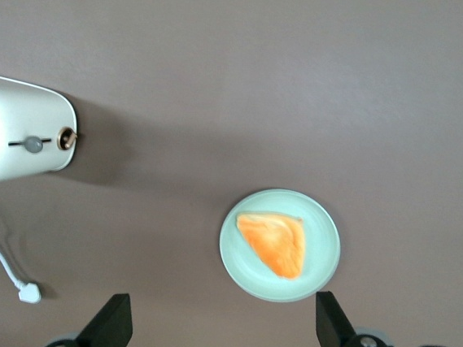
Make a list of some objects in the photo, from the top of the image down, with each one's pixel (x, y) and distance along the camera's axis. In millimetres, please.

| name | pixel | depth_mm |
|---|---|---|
| orange bread slice | [278, 240] | 504 |
| light green plate | [240, 261] | 553 |

